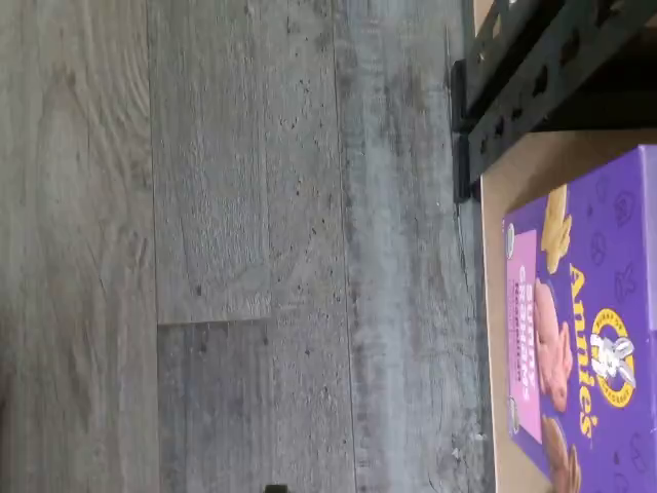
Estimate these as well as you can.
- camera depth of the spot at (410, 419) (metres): 0.454
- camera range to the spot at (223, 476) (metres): 0.455
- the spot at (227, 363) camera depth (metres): 0.461
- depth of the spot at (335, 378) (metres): 0.457
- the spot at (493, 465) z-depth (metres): 0.449
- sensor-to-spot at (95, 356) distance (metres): 0.464
